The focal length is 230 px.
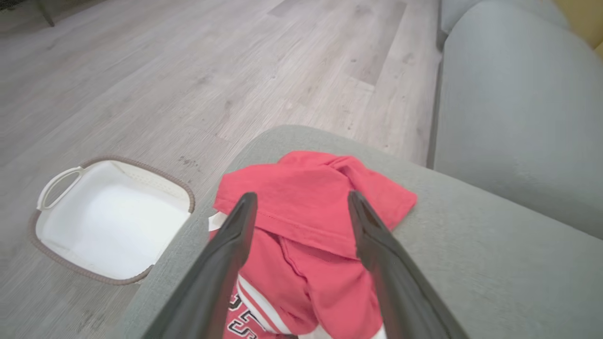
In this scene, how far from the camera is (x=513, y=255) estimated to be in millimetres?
292

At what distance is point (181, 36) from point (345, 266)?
135.8 centimetres

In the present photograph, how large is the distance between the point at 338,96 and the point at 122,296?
989mm

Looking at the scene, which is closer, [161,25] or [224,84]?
[224,84]

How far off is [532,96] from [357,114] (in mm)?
538

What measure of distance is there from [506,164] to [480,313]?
37.5 centimetres

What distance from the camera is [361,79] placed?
42.87 inches

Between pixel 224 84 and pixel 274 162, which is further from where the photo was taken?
pixel 224 84

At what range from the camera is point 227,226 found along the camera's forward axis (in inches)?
3.35

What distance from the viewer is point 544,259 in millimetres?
296

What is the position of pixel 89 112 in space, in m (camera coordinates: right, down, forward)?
(-0.774, -0.248, 0.808)

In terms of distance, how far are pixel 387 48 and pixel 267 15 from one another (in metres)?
0.710

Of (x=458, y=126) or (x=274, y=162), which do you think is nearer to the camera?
(x=274, y=162)

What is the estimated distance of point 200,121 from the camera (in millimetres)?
844

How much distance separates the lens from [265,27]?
123.7 cm

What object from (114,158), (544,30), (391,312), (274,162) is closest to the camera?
(391,312)

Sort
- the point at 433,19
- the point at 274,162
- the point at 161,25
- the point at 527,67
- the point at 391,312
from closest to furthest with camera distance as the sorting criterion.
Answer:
the point at 391,312 → the point at 274,162 → the point at 527,67 → the point at 161,25 → the point at 433,19

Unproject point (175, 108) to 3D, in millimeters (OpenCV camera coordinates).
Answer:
(-476, -271, 861)

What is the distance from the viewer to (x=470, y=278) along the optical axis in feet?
0.877

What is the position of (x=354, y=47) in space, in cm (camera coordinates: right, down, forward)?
(29.0, -72.5, 123.7)

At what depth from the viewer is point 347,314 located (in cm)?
19.1

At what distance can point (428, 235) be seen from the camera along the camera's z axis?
29.5 cm

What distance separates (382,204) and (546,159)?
0.441 metres
